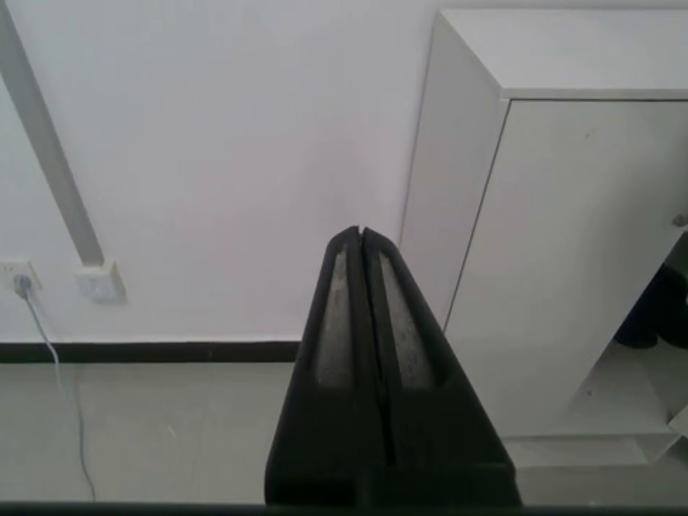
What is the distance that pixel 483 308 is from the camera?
0.582 meters

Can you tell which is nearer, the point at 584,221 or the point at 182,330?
the point at 584,221

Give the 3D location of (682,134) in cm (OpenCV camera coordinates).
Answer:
(30.9, -11.3, 44.3)

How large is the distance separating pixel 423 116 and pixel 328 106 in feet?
0.450

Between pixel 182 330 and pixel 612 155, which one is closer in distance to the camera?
pixel 612 155

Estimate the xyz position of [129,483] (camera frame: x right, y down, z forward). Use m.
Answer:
(-0.413, 0.434, 0.876)

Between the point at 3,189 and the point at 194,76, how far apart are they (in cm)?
39.2

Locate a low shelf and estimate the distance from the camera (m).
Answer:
[632, 394], 0.920 m

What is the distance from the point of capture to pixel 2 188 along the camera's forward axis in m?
0.746

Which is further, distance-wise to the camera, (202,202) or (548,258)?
(202,202)

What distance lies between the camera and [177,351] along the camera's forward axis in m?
1.030

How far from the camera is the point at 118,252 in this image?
33.30 inches

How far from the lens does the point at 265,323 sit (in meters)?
1.001

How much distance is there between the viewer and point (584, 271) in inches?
22.01

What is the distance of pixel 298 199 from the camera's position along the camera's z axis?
79.4 cm

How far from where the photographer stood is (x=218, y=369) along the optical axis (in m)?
1.056

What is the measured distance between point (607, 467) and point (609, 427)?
0.516 feet

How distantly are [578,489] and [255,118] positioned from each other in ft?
2.990
